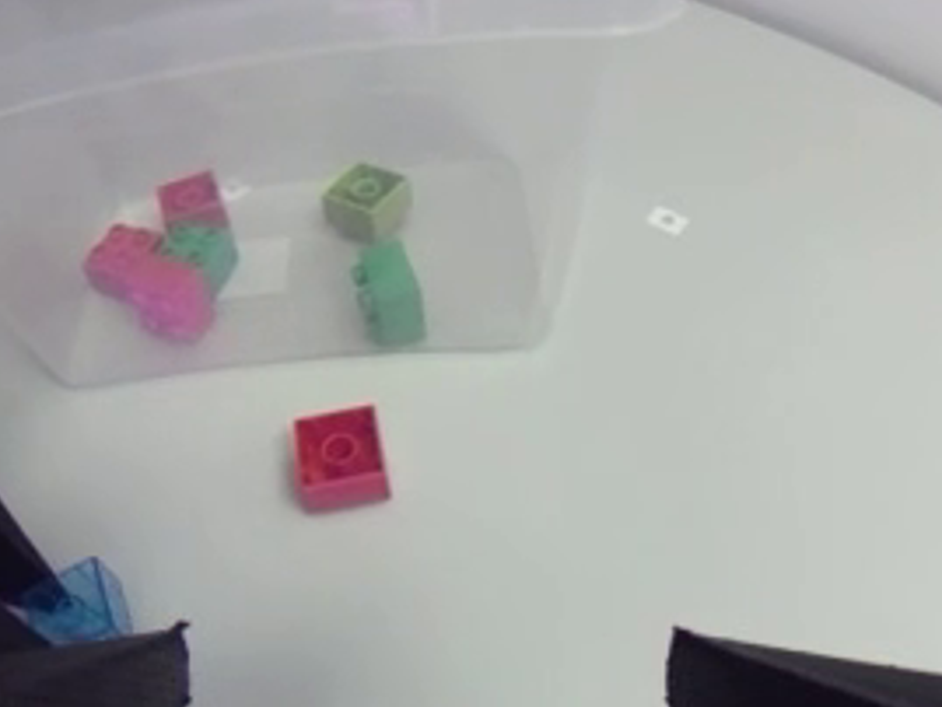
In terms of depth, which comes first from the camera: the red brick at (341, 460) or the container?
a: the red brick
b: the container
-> b: the container
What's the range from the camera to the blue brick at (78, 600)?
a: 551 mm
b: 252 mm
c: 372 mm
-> b: 252 mm
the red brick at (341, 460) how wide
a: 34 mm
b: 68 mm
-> a: 34 mm
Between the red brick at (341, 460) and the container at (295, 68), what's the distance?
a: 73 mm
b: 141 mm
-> b: 141 mm
